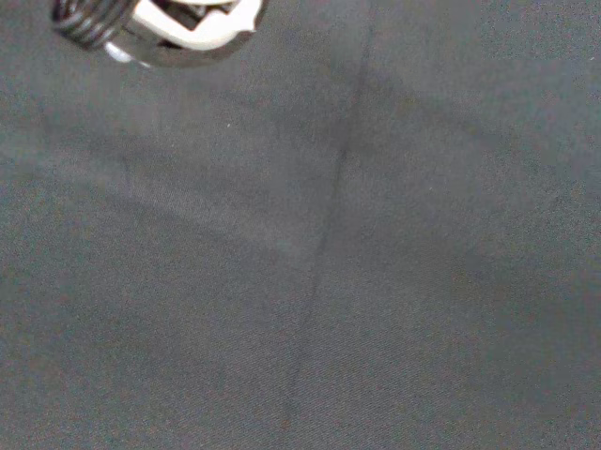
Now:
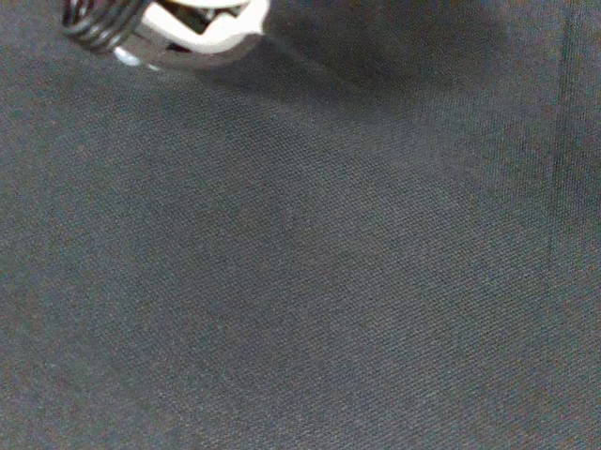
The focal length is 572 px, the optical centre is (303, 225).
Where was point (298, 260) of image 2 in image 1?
[161, 289]
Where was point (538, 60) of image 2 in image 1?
[322, 173]
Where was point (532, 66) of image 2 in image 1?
[318, 176]
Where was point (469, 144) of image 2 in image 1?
[274, 223]
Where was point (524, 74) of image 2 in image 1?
[313, 181]
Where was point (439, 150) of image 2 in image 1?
[255, 225]
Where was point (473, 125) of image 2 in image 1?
[278, 211]
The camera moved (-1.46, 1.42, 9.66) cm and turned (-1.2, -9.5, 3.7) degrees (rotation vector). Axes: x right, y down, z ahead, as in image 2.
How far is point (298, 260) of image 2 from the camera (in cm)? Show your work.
In image 1: (161, 289)
Lens distortion: small
Without the rotation = (161, 289) rotated by (1.2, 9.5, -3.7) degrees = (263, 281)
Shift in x = 263 − 298 = -35 px
Pixels from centre = 263 − 303 = -40 px
Depth = (focal length × move right − pixels from centre × move ahead) / shift = (572 × (-1.46) − (-40) × 9.66) / (-35) = (-835.12 − (-386.4)) / (-35) = -448.72 / (-35) = 12.8 cm
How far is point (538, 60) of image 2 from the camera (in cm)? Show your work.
In image 1: (322, 173)
Lens distortion: small
Without the rotation = (322, 173) rotated by (1.2, 9.5, -3.7) degrees = (415, 156)
Shift in x = 415 − 538 = -123 px
Pixels from centre = 415 − 303 = 112 px
Depth = (focal length × move right − pixels from centre × move ahead) / shift = (572 × (-1.46) − 112 × 9.66) / (-123) = (-835.12 − 1081.92) / (-123) = -1917.04 / (-123) = 15.6 cm
